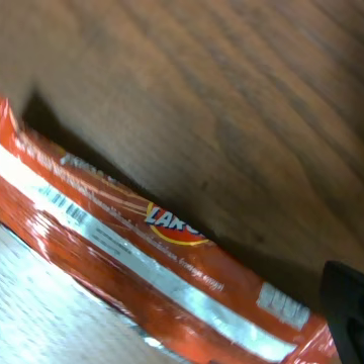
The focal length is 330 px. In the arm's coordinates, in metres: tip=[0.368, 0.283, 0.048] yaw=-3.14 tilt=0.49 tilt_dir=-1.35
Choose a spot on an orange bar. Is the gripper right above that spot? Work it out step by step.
Orange bar: pixel (125, 254)
Where the gripper would land: (154, 270)
Error right in the picture ≈ -0.012 m
Error up in the picture ≈ 0.006 m
Picture right, in the arm's axes = (cos(yaw), sin(yaw)) = (cos(-3.14), sin(-3.14)) = (-1.000, -0.002)
Picture up, in the arm's axes = (-sin(yaw), cos(yaw)) = (0.002, -1.000)
Move = error right × picture right + error up × picture up = -0.012 × (-1.000, -0.002) + 0.006 × (0.002, -1.000) = (0.012, -0.006) m
New position = tip + move = (0.368, 0.283) + (0.012, -0.006) = (0.380, 0.277) m
Distance to move = √(0.012² + (-0.006)²) = 0.013 m
Lined up (within 0.02 m)? 0.013 < 0.02, so yes
